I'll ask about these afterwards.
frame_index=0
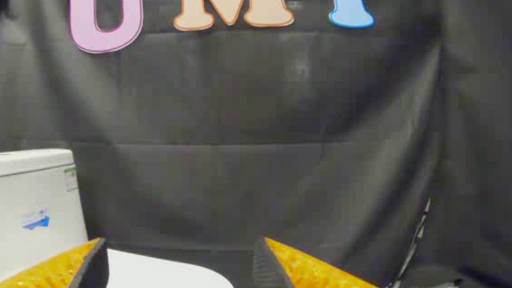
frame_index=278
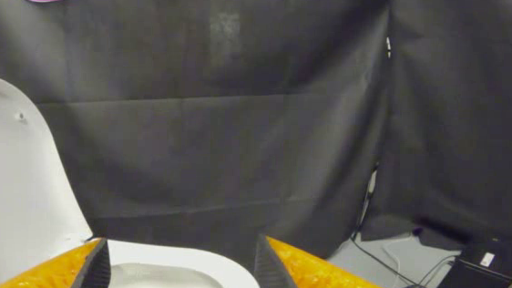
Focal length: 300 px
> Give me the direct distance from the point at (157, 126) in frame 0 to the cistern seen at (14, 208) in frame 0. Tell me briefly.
Somewhere around 47.5 centimeters.
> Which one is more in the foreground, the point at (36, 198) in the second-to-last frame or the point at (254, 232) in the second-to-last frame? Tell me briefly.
Going with the point at (36, 198) in the second-to-last frame.
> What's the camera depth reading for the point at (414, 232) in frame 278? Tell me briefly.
The camera is 121.7 centimeters from the point at (414, 232) in frame 278.
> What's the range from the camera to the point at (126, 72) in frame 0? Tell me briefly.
It's about 79.0 centimeters away.
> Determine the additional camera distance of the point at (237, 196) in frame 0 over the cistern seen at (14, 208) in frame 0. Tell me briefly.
The point at (237, 196) in frame 0 sits 41.8 centimeters further back.
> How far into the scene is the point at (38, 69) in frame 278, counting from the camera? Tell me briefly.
Roughly 58.0 centimeters.
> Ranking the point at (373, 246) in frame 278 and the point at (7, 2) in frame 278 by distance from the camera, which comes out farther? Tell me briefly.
The point at (373, 246) in frame 278, by depth.
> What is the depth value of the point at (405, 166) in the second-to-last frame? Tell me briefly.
Approximately 92.3 centimeters.
